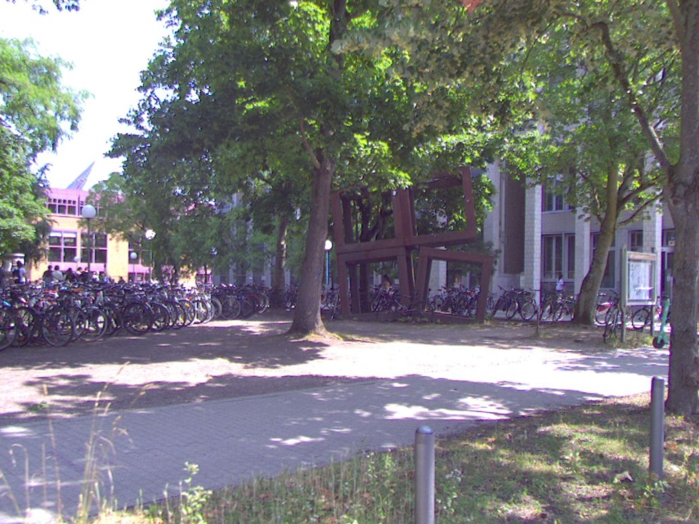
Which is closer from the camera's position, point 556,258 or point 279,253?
point 279,253

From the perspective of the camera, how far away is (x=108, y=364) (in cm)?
931

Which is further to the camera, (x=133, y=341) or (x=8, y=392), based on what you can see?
(x=133, y=341)

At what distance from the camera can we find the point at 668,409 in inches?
298

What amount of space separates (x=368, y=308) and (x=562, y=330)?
9.03 metres

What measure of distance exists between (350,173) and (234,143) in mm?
2447

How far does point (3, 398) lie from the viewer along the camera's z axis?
678 centimetres

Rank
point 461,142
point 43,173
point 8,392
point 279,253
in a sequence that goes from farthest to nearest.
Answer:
point 43,173
point 279,253
point 461,142
point 8,392

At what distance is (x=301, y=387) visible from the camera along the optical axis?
27.9 ft

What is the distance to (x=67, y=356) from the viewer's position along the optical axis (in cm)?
996

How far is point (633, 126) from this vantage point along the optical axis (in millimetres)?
18343

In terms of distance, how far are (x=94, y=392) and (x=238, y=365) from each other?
9.76 ft

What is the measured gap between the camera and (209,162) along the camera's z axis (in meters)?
25.8

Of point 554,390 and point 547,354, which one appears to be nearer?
point 554,390

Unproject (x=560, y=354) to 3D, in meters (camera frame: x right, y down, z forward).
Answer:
(4.01, 1.73, 13.70)

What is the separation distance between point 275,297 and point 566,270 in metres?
21.7

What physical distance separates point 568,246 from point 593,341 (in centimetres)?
2966

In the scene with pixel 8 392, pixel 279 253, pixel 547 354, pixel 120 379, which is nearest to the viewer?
pixel 8 392

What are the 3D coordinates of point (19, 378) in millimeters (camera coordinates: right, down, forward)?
(-3974, 1349, 7805)

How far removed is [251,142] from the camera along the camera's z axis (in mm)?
13505

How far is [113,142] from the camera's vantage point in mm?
28777

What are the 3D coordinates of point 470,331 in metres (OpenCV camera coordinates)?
(3.18, 1.80, 18.76)

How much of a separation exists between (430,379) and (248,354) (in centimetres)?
324
